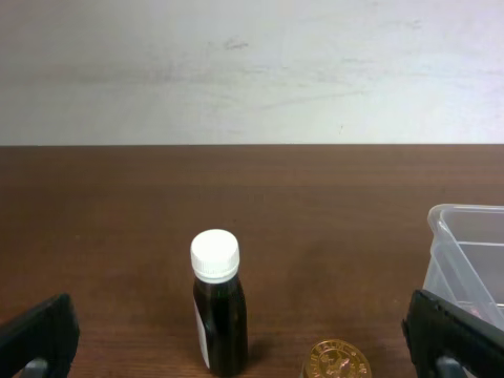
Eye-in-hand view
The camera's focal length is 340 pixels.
Prompt: Which is safer from a crop that removes the bottom part of the photo, the gold-lidded jar or the dark bottle at pixel 214,248?
Response: The dark bottle

Prompt: If this photo were rotated 180 degrees, would the dark bottle at pixel 214,248 end up to the left or right of the gold-lidded jar?
Response: Right

Prompt: In the camera image, which way does the gripper travel when it goes straight from the dark bottle at pixel 214,248 over to the gold-lidded jar: left or right?
Response: Right

Prompt: Pushing a blind up over this picture from the bottom, which disappears first: the dark bottle at pixel 214,248 or the gold-lidded jar?
Response: The gold-lidded jar

